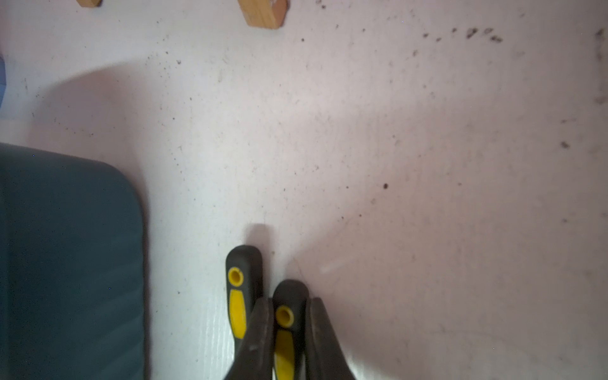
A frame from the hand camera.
**Q: lateral offset of the storage box near column 66, row 263 from the end effector's fingertips.**
Left: 10.5 centimetres

**Along the gripper's pointing direction, how far is the fingertip plane from the storage box near column 66, row 263?**
0.8 centimetres

